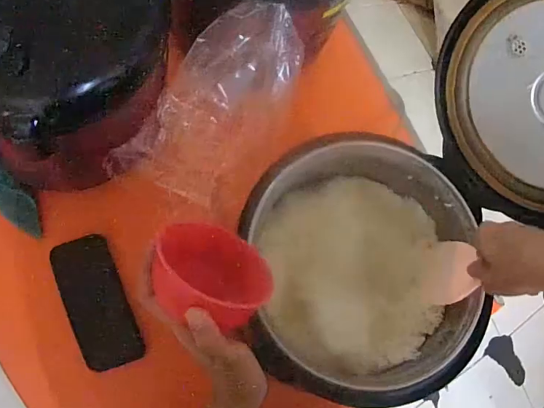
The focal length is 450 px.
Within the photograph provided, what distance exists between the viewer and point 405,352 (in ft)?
1.336

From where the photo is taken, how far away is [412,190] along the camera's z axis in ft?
1.501

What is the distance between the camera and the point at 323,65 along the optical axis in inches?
22.02

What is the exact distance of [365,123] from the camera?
1.992 ft

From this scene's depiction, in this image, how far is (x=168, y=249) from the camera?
35.8cm

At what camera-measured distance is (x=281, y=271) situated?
0.419m

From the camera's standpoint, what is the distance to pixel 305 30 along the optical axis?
20.18 inches

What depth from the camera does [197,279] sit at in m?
0.342

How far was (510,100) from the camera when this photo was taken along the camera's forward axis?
0.382 m
